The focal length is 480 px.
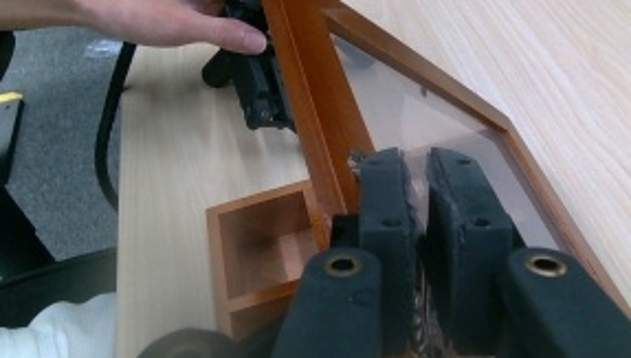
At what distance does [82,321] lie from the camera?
420 mm

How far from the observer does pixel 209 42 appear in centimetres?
32.9

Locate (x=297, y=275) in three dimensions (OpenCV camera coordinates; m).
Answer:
(-0.011, 0.064, 0.323)

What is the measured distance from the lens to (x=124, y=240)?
37.1 centimetres

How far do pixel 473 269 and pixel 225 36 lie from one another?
0.28 metres

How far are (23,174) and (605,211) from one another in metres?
1.40

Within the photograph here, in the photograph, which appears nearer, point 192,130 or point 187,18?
point 187,18

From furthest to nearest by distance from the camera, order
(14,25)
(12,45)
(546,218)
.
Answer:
(12,45), (14,25), (546,218)

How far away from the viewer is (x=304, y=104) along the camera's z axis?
151 mm

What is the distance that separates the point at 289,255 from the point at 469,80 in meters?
0.22

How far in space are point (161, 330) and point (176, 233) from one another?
0.07 metres

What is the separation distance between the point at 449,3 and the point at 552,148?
19.7 centimetres

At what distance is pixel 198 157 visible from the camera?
1.324ft

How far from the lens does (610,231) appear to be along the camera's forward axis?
1.007ft

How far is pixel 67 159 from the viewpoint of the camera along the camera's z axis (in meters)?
1.34

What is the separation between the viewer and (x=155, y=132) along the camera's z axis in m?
0.43

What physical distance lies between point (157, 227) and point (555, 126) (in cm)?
31.8

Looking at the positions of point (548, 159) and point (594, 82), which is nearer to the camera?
point (548, 159)

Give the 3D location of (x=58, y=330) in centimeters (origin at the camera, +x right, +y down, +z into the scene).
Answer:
(-20.5, 12.2, 41.5)

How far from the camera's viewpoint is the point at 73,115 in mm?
1434

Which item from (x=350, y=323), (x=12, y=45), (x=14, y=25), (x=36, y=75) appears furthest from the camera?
(x=36, y=75)

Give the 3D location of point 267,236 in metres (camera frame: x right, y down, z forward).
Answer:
(-0.032, 0.038, 0.332)

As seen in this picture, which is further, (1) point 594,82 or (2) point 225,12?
(1) point 594,82
